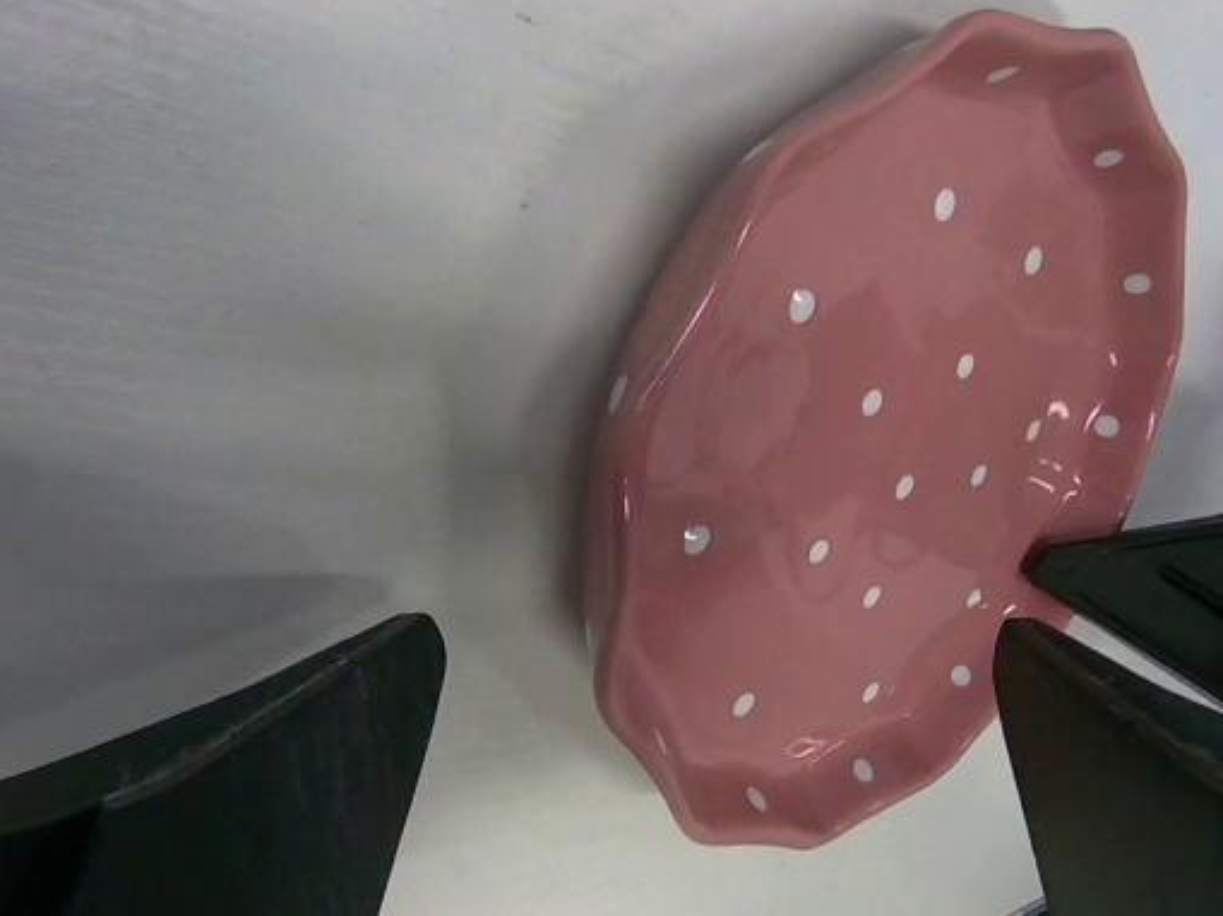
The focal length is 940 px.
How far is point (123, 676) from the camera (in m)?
0.135
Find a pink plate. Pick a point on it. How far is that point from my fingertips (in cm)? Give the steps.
Where the fingertips would meet: pixel (717, 633), depth ≈ 14.9 cm
Pink plate: pixel (902, 349), depth ≈ 20.7 cm
Forward = object depth − fingertip depth = 20.7 − 14.9 = 5.8 cm
Right of the fingertips ≈ 3.8 cm
Down from the fingertips ≈ -5.6 cm
Total distance = √(forward² + right² + down²) = √(5.8² + 3.8² + (-5.6)²) = 8.9 cm
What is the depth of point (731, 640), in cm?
20.6
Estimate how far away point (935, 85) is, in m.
0.178
